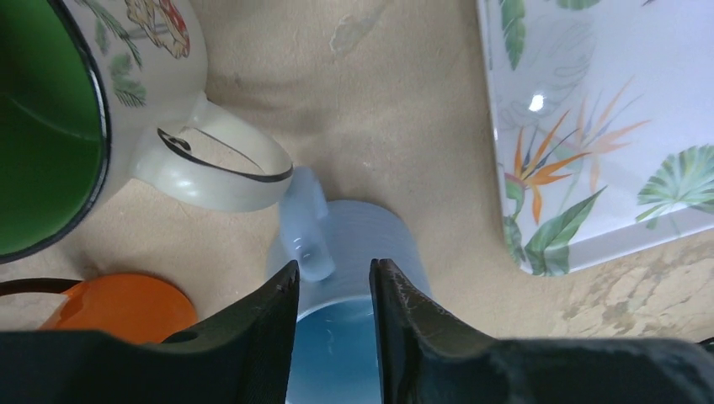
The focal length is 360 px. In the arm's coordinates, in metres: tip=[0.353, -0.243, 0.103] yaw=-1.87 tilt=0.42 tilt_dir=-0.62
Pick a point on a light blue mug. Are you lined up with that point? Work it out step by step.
Light blue mug: pixel (338, 233)
Where the gripper would land: (329, 188)
Error right in the image ≈ 0.002 m
Error up in the image ≈ -0.009 m
Image right, in the arm's axes = (cos(yaw), sin(yaw)) = (cos(-1.87), sin(-1.87)) = (-0.295, -0.956)
Image up, in the arm's axes = (-sin(yaw), cos(yaw)) = (0.956, -0.295)
Move = error right · image right + error up · image up = 0.002 · (-0.295, -0.956) + (-0.009) · (0.956, -0.295) = (-0.009, 0.001) m
Goal = tip + move = (0.353, -0.243) + (-0.009, 0.001) = (0.344, -0.242) m
Distance to move = √((-0.009)² + 0.001²) = 0.009 m
Lined up (within 0.02 m)? 0.009 < 0.02, so yes
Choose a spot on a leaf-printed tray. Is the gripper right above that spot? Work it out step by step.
Leaf-printed tray: pixel (601, 63)
Where the gripper would land: (329, 188)
Error right in the image ≈ 0.158 m
Error up in the image ≈ 0.074 m
Image right, in the arm's axes = (cos(yaw), sin(yaw)) = (cos(-1.87), sin(-1.87)) = (-0.295, -0.956)
Image up, in the arm's axes = (-sin(yaw), cos(yaw)) = (0.956, -0.295)
Move = error right · image right + error up · image up = 0.158 · (-0.295, -0.956) + 0.074 · (0.956, -0.295) = (0.024, -0.173) m
Goal = tip + move = (0.353, -0.243) + (0.024, -0.173) = (0.377, -0.416) m
Distance to move = √(0.024² + (-0.173)²) = 0.175 m
Lined up (within 0.02 m)? 0.175 ≥ 0.02, so no
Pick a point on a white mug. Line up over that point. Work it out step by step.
White mug: pixel (137, 37)
Where the gripper would land: (329, 188)
Error right in the image ≈ -0.059 m
Error up in the image ≈ 0.085 m
Image right, in the arm's axes = (cos(yaw), sin(yaw)) = (cos(-1.87), sin(-1.87)) = (-0.295, -0.956)
Image up, in the arm's axes = (-sin(yaw), cos(yaw)) = (0.956, -0.295)
Move = error right · image right + error up · image up = -0.059 · (-0.295, -0.956) + 0.085 · (0.956, -0.295) = (0.099, 0.031) m
Goal = tip + move = (0.353, -0.243) + (0.099, 0.031) = (0.452, -0.212) m
Distance to move = √(0.099² + 0.031²) = 0.104 m
Lined up already (within 0.02 m)? 0.104 ≥ 0.02, so no
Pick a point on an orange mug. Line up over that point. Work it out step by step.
Orange mug: pixel (127, 305)
Where the gripper would land: (329, 188)
Error right in the image ≈ -0.119 m
Error up in the image ≈ -0.055 m
Image right, in the arm's axes = (cos(yaw), sin(yaw)) = (cos(-1.87), sin(-1.87)) = (-0.295, -0.956)
Image up, in the arm's axes = (-sin(yaw), cos(yaw)) = (0.956, -0.295)
Move = error right · image right + error up · image up = -0.119 · (-0.295, -0.956) + (-0.055) · (0.956, -0.295) = (-0.017, 0.130) m
Goal = tip + move = (0.353, -0.243) + (-0.017, 0.130) = (0.336, -0.113) m
Distance to move = √((-0.017)² + 0.130²) = 0.131 m
Lined up already (within 0.02 m)? 0.131 ≥ 0.02, so no
